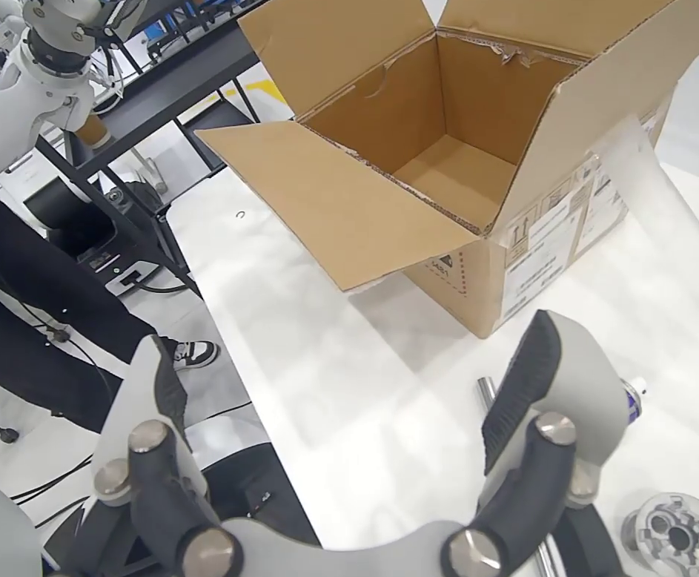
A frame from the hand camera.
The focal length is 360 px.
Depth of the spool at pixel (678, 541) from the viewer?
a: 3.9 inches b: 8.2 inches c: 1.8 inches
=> b
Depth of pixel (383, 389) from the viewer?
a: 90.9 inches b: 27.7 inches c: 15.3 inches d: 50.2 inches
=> c
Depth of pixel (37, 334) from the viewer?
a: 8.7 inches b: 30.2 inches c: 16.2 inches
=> b
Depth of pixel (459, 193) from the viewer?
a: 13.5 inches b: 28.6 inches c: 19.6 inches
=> c
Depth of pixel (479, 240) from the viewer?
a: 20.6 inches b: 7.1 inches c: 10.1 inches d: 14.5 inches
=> c
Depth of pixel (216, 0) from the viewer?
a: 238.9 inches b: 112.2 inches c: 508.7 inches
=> b
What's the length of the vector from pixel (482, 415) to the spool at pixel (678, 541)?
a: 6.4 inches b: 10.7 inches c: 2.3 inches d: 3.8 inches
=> a
